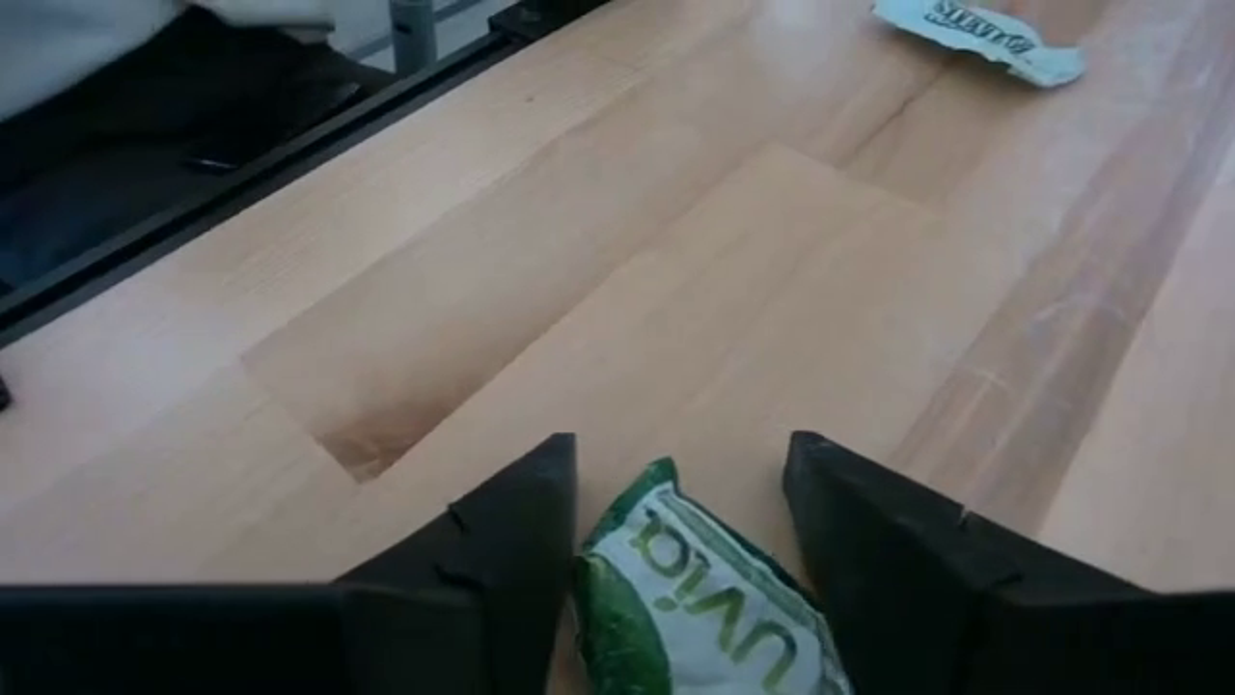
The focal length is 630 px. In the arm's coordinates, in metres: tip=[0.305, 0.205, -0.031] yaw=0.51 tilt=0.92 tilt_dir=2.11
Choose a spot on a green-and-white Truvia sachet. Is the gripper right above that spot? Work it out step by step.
Green-and-white Truvia sachet: pixel (705, 599)
Where the gripper would land: (679, 471)
Gap right in the picture ≈ 0.002 m
Gap up in the picture ≈ -0.024 m
Picture right, in the arm's axes = (cos(yaw), sin(yaw)) = (cos(0.51), sin(0.51)) = (0.873, 0.488)
Picture up, in the arm's axes = (-sin(yaw), cos(yaw)) = (-0.488, 0.873)
Move = gap right · picture right + gap up · picture up = 0.002 · (0.873, 0.488) + (-0.024) · (-0.488, 0.873) = (0.013, -0.020) m
New position = tip + move = (0.305, 0.205) + (0.013, -0.020) = (0.318, 0.185) m
Distance to move = √(0.013² + (-0.020)²) = 0.024 m
Lined up (within 0.02 m)? 0.024 ≥ 0.02, so no
